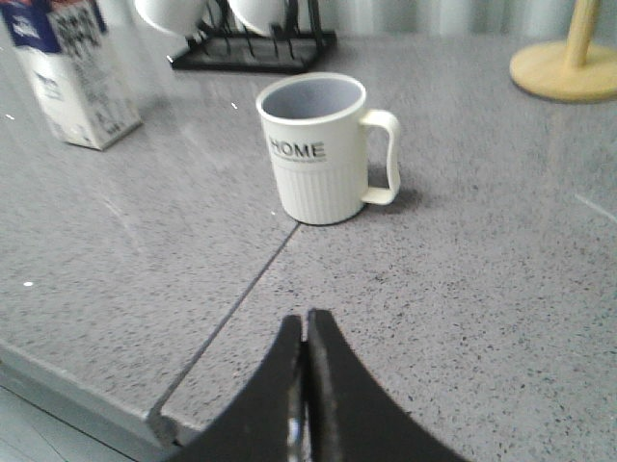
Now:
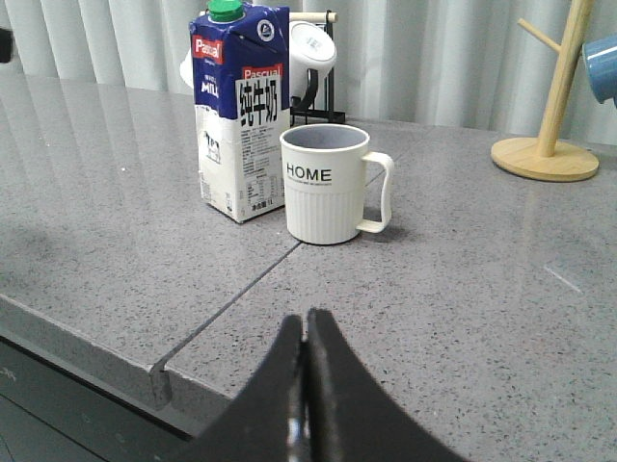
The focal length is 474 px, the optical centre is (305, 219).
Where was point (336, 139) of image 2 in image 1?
[326, 99]
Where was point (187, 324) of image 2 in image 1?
[181, 352]
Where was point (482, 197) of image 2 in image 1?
[504, 134]
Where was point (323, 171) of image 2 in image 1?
[314, 146]
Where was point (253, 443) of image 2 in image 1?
on the gripper
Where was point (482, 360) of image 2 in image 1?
[522, 371]
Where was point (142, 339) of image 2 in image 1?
[133, 376]
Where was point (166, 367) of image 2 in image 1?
[163, 412]
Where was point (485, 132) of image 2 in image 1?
[499, 37]
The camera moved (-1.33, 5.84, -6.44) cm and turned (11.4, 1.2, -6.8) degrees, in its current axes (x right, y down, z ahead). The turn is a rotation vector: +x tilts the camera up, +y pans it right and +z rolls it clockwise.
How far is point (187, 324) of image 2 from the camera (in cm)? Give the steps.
Same point in image 1: (181, 352)
Lens distortion: small
Corrected for the turn = (181, 352) rotated by (-11.4, -1.2, 6.8) degrees = (138, 444)
Parallax in y = 444 − 324 = 120 px
Pixels from centre = 444 − 219 = 225 px
Depth = (focal length × move down − pixels from centre × move ahead) ÷ parallax = (474 × 5.84 − 225 × (-6.44)) ÷ 120 = (2768.16 − (-1449)) ÷ 120 = 4217.16 ÷ 120 = 35.1 cm
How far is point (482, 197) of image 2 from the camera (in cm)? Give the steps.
Same point in image 1: (504, 134)
Lens distortion: small
Corrected for the turn = (504, 134) rotated by (-11.4, -1.2, 6.8) degrees = (493, 252)
Parallax in y = 252 − 197 = 55 px
Pixels from centre = 252 − 219 = 33 px
Depth = (focal length × move down − pixels from centre × move ahead) ÷ parallax = (474 × 5.84 − 33 × (-6.44)) ÷ 55 = (2768.16 − (-212.52)) ÷ 55 = 2980.68 ÷ 55 = 54.2 cm
